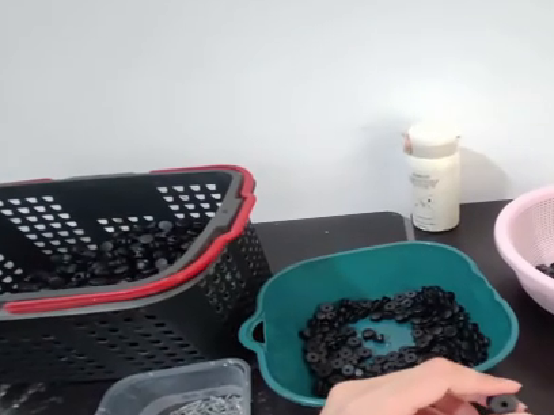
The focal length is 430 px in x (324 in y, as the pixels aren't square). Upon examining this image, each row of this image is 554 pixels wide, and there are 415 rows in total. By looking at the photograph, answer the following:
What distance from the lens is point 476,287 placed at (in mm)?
372

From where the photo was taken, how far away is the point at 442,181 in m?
0.53

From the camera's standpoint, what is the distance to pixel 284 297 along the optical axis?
1.408 ft

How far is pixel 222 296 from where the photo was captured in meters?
0.41

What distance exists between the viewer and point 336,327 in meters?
0.44

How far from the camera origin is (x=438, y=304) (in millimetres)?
411

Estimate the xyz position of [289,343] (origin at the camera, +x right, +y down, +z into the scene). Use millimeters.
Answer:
(9, 169, 399)

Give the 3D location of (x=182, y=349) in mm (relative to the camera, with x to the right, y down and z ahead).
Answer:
(-85, 172, 409)

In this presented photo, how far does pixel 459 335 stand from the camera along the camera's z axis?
35.7 centimetres

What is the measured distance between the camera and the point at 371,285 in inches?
18.10

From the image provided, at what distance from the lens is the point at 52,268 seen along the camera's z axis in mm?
603

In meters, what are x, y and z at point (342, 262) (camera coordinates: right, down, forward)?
(0.067, 0.076, 0.456)
